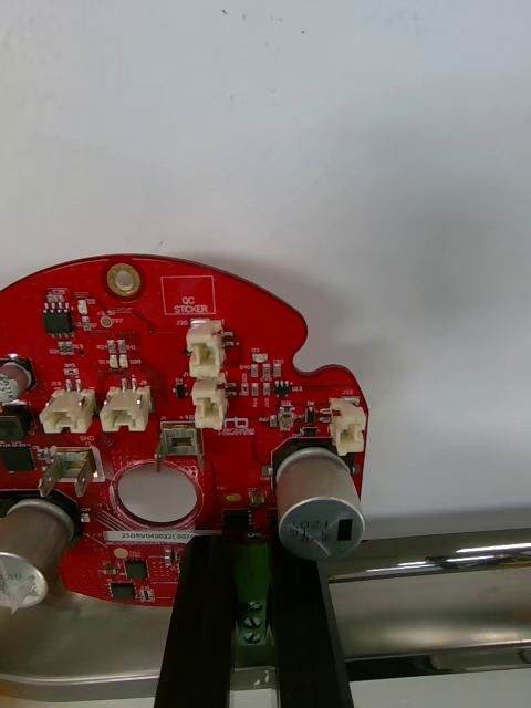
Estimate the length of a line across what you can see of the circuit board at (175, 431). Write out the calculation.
Real size ~ 7.5 cm
Endpoints: (64, 265), (247, 537)
Size in the image = sqrt((247 - 64)**2 + (537 - 265)**2) = 328 px
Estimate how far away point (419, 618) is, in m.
0.13
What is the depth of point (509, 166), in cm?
9.8
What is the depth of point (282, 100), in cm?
9.0
